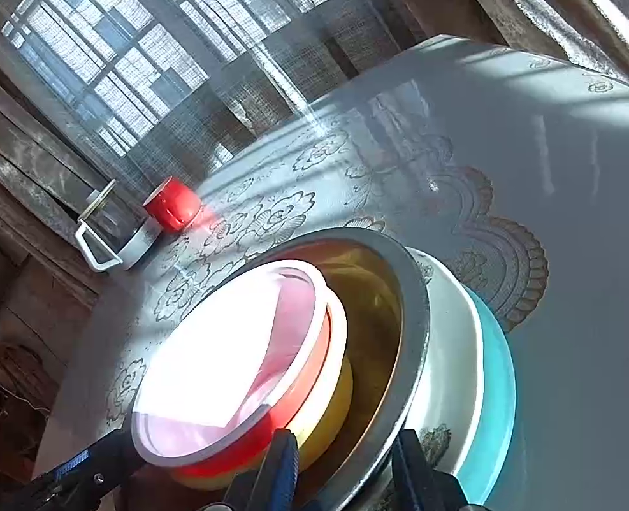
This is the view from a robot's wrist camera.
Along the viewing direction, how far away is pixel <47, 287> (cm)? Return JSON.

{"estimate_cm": 141}

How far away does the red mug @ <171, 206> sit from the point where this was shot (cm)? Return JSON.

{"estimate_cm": 68}

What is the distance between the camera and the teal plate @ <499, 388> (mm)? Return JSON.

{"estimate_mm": 128}

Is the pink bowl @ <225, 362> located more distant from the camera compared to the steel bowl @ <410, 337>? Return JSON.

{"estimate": true}

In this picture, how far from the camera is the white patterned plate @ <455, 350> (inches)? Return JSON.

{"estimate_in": 5}

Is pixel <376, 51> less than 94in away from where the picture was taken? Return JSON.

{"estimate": true}

